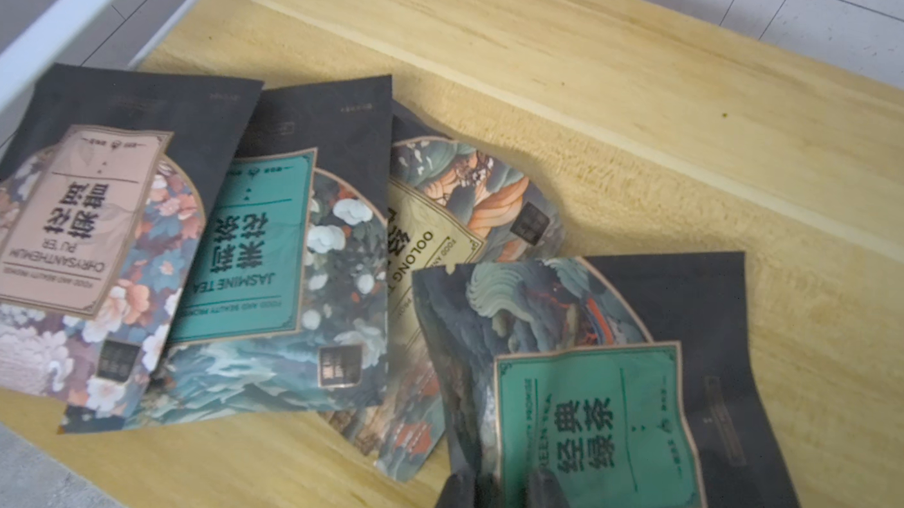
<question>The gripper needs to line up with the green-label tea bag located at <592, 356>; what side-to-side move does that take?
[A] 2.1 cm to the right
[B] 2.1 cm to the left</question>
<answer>A</answer>
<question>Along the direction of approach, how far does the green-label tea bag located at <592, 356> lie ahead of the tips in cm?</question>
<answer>1.9 cm</answer>
